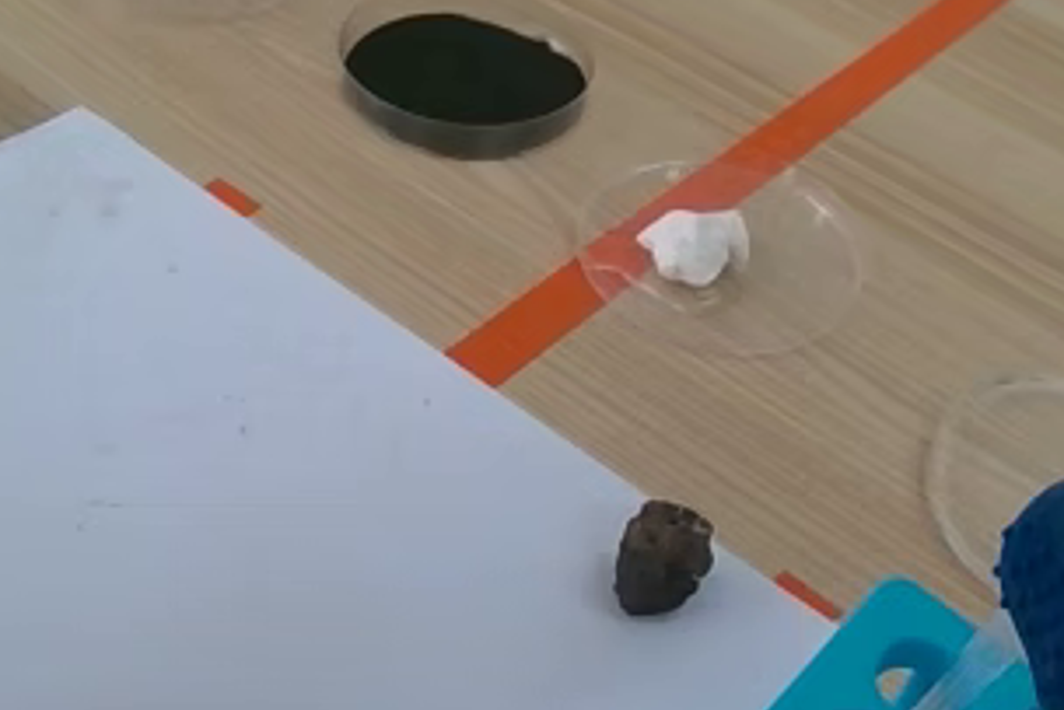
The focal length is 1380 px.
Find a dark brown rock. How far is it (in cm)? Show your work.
Pixel: (663, 564)
Opposite edges: (663, 501), (663, 613)
Apparent span = 613 − 501 = 112 px
True span ≈ 2.8 cm
Depth = focal length × true span / apparent span = 1380 × 2.8 / 112 = 34.5 cm
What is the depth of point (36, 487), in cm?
34.8
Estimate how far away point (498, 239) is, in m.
0.43
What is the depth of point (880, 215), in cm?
46.3
